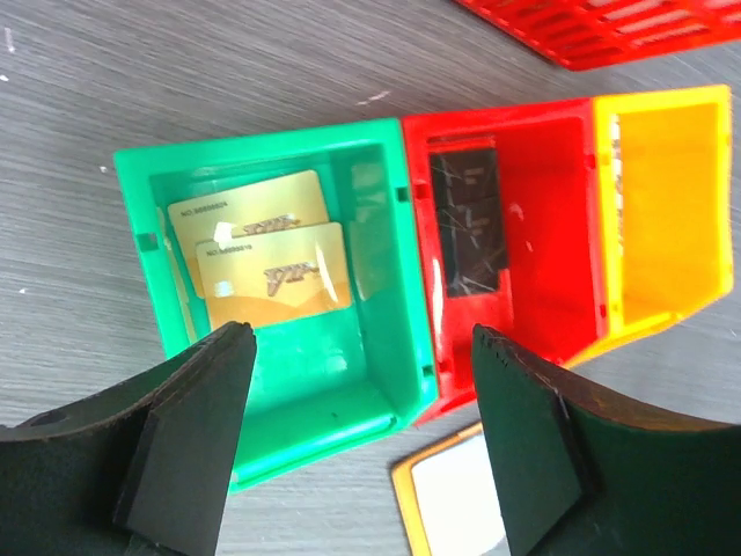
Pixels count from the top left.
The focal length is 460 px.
Would the yellow bin seen at column 665, row 139 mostly fit inside a crop of the image's left half? no
If I flick the yellow bin seen at column 665, row 139 sideways toward whichever left-or-right border of the image is farthest, does it go right or left? left
